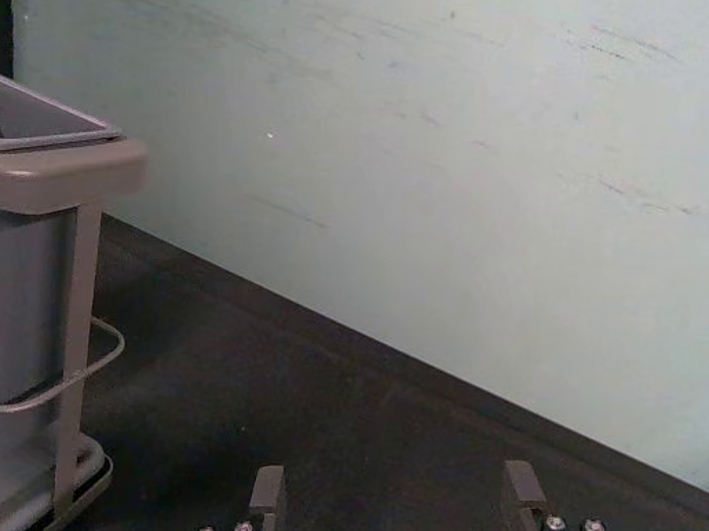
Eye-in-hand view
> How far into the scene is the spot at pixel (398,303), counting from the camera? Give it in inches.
29.4 in
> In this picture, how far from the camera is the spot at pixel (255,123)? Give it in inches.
28.6 in
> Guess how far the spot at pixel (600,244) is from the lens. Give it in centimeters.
64.5 cm
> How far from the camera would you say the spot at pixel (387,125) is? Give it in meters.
0.676 m
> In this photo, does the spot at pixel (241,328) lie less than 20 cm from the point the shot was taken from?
no
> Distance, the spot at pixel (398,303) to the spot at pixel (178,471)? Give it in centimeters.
51.0 cm
